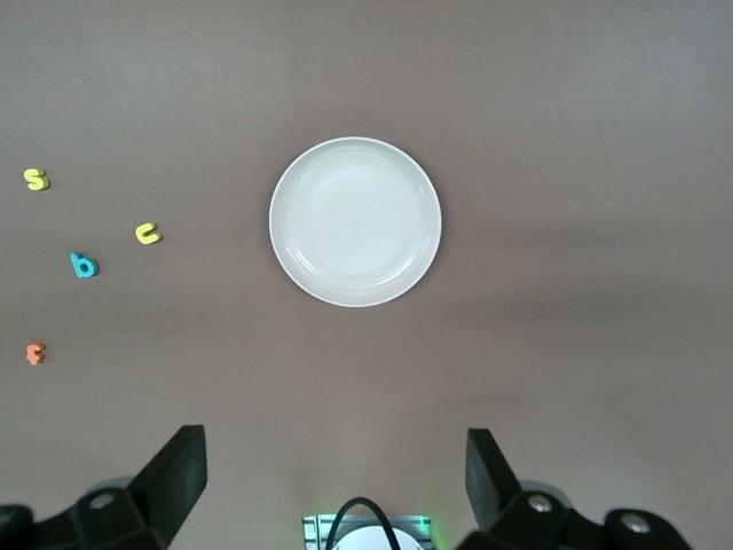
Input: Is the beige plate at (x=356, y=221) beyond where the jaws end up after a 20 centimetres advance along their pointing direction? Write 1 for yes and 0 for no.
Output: 1
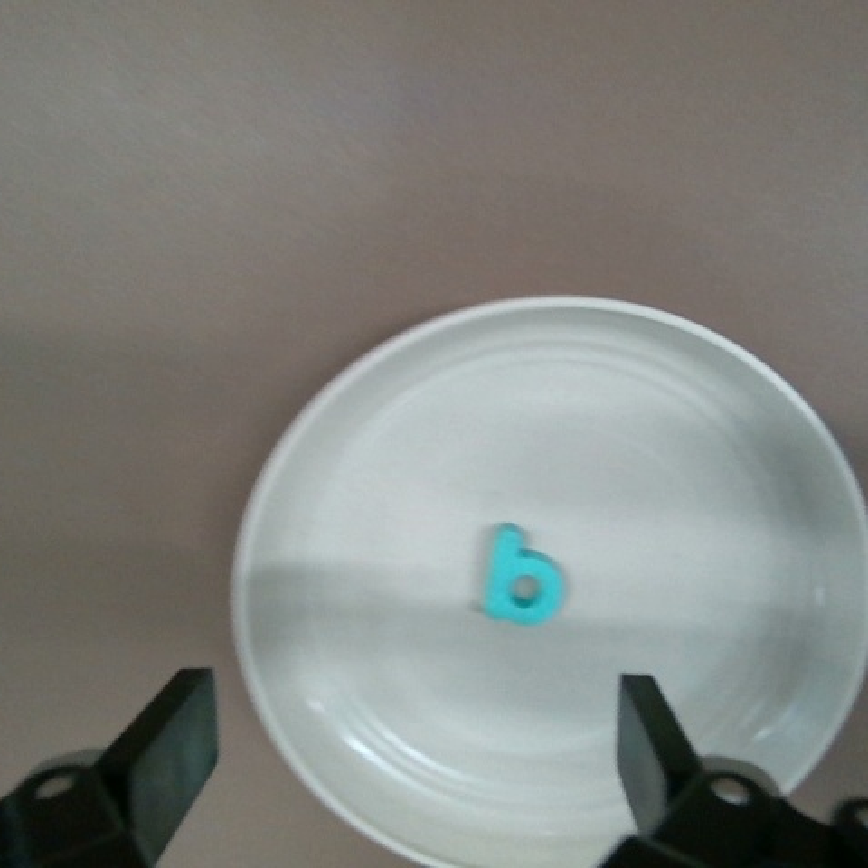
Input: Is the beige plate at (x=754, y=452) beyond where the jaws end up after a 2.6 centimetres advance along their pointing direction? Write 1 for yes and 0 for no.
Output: 1
